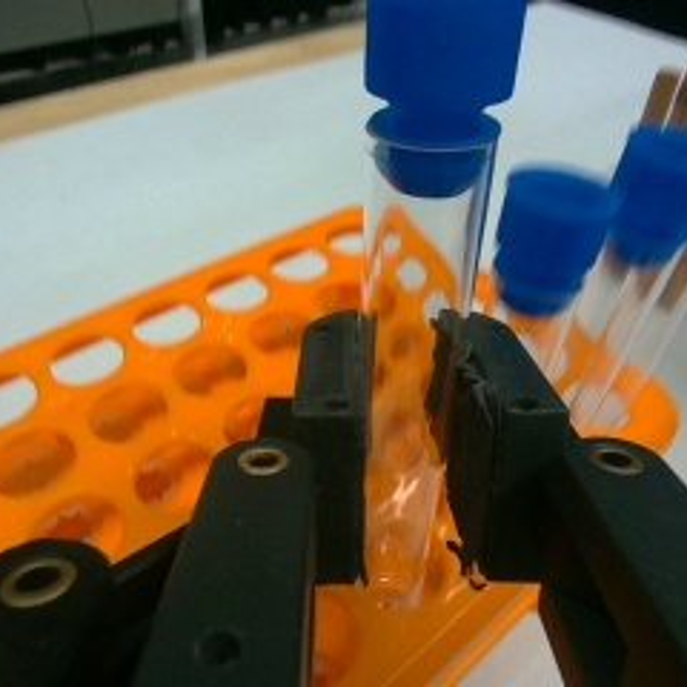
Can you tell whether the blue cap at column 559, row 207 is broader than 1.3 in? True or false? false
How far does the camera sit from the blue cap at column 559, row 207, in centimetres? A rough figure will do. ~9 cm
